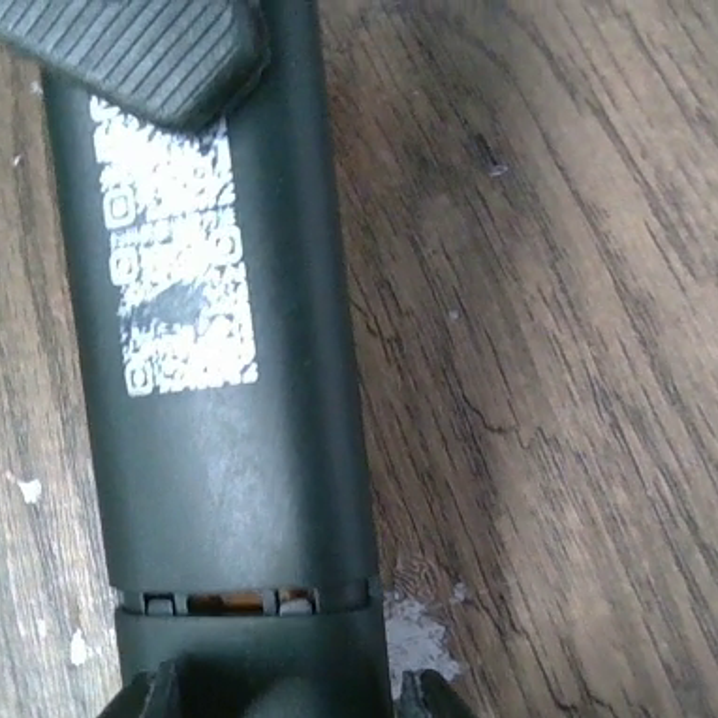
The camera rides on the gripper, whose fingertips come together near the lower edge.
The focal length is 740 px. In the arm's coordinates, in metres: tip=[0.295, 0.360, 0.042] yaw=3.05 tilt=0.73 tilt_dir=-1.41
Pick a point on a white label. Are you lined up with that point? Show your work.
White label: at (175, 267)
Spot straight below the gripper: (320, 715)
Error right in the image ≈ -0.014 m
Error up in the image ≈ 0.055 m
Image right, in the arm's axes = (cos(yaw), sin(yaw)) = (cos(3.05), sin(3.05)) = (-0.996, 0.091)
Image up, in the arm's axes = (-sin(yaw), cos(yaw)) = (-0.091, -0.996)
Move = error right * image right + error up * image up = -0.014 * (-0.996, 0.091) + 0.055 * (-0.091, -0.996) = (0.009, -0.056) m
Target = tip + move = (0.295, 0.360) + (0.009, -0.056) = (0.304, 0.304) m
Distance to move = sqrt(0.009^2 + (-0.056)^2) = 0.057 m
Lined up (within 0.02 m)? 0.057 >= 0.02, so no
